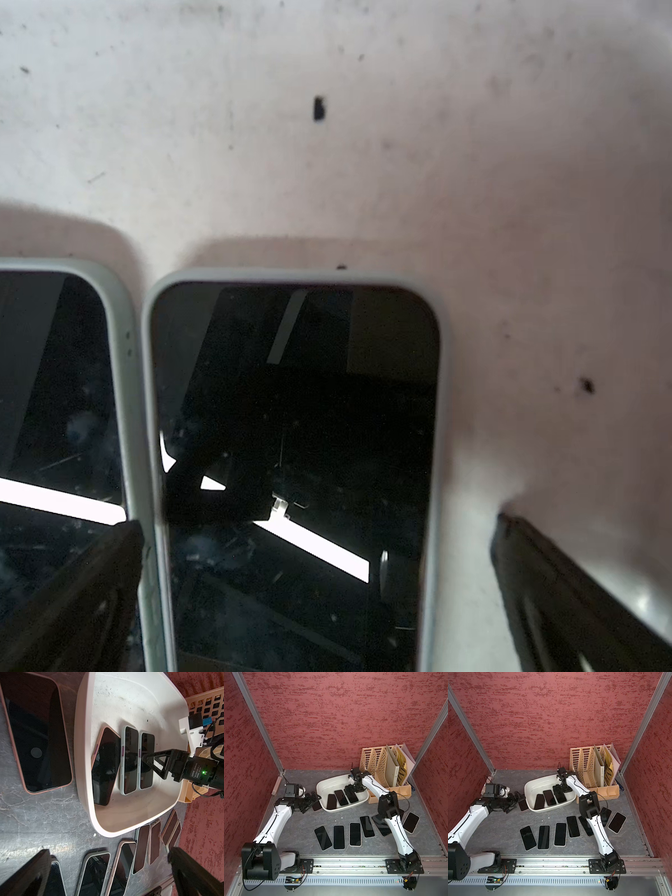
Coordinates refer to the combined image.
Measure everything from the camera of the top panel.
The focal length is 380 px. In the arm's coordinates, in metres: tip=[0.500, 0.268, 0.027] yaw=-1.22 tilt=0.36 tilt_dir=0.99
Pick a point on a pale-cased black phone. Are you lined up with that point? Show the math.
Pale-cased black phone: at (293, 408)
Where the gripper would land: (319, 529)
Gap right in the picture ≈ -0.007 m
Gap up in the picture ≈ 0.031 m
Picture right, in the arm's axes = (cos(yaw), sin(yaw)) = (cos(-1.22), sin(-1.22)) = (0.344, -0.939)
Picture up, in the arm's axes = (-sin(yaw), cos(yaw)) = (0.939, 0.344)
Move = gap right × picture right + gap up × picture up = -0.007 × (0.344, -0.939) + 0.031 × (0.939, 0.344) = (0.027, 0.017) m
Goal = tip + move = (0.500, 0.268) + (0.027, 0.017) = (0.527, 0.285) m
Length of the move = √(0.027² + 0.017²) = 0.032 m
Lined up (within 0.02 m)? 0.032 ≥ 0.02, so no
